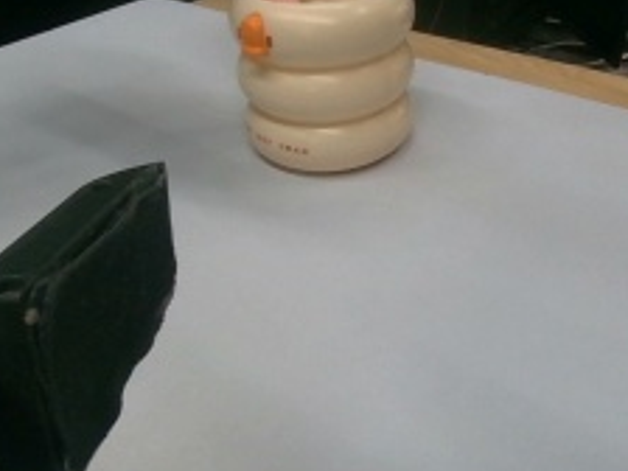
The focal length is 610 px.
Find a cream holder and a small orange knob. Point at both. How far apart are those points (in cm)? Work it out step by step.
Cream holder: at (326, 63), depth ≈ 31.0 cm
Small orange knob: at (250, 32), depth ≈ 30.5 cm
Difference across the image ≈ 4.0 cm
Depth difference = 31.0 - 30.5 = 0.5 cm
Distance = √(difference across the image² + depth difference²) = √(4.0² + 0.5²) = 4.0 cm
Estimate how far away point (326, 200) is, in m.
0.331
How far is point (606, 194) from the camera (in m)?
0.324
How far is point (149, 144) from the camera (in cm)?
39.0
